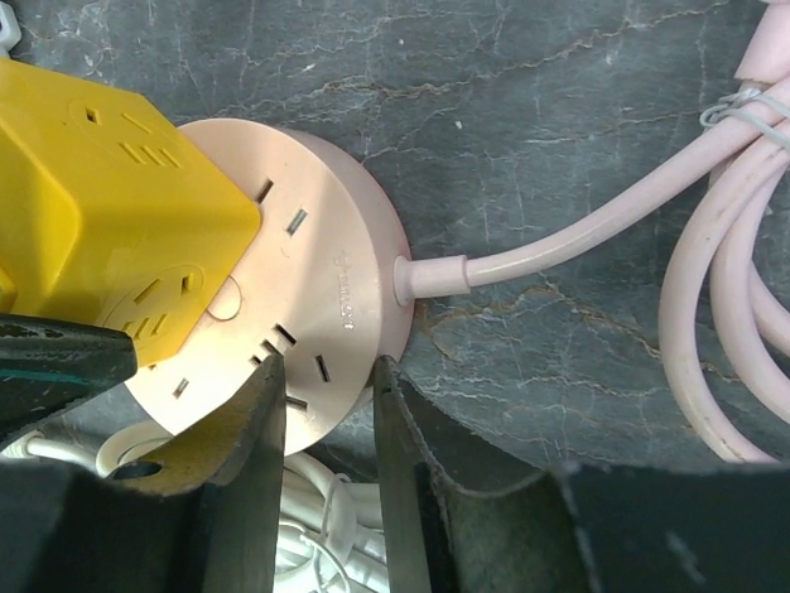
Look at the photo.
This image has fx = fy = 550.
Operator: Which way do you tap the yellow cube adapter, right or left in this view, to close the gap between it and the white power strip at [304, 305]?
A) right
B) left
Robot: A)
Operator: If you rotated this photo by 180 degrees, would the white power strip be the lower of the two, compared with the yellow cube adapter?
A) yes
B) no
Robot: B)
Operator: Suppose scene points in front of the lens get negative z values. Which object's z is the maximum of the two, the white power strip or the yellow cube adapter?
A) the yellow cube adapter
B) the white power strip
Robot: A)
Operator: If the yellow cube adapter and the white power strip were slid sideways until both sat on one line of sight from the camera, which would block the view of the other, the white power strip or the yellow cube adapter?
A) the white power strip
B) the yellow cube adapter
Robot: B)
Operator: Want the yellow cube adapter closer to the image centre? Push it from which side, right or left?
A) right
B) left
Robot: B)
